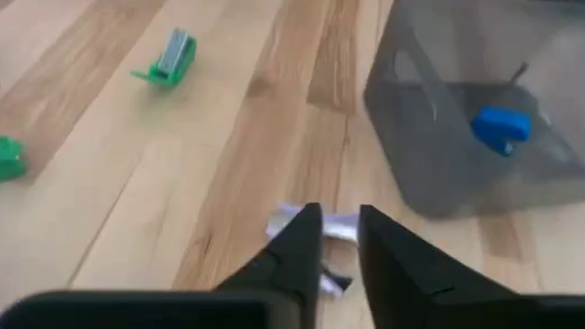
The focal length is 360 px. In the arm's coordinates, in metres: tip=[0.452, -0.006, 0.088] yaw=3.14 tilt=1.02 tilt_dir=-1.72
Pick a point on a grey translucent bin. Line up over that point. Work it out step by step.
Grey translucent bin: at (478, 50)
Where the gripper would land: (280, 305)
Error right in the picture: about 0.152 m
Error up in the picture: about 0.203 m
Picture right, in the arm's axes = (cos(yaw), sin(yaw)) = (cos(3.14), sin(3.14)) = (-1.000, 0.002)
Picture up, in the arm's axes = (-sin(yaw), cos(yaw)) = (-0.002, -1.000)
Move = error right * picture right + error up * picture up = 0.152 * (-1.000, 0.002) + 0.203 * (-0.002, -1.000) = (-0.152, -0.203) m
Goal = tip + move = (0.452, -0.006) + (-0.152, -0.203) = (0.300, -0.209) m
Distance to move = sqrt((-0.152)^2 + (-0.203)^2) = 0.254 m
Lined up to begin with (within 0.02 m)? 0.254 >= 0.02, so no
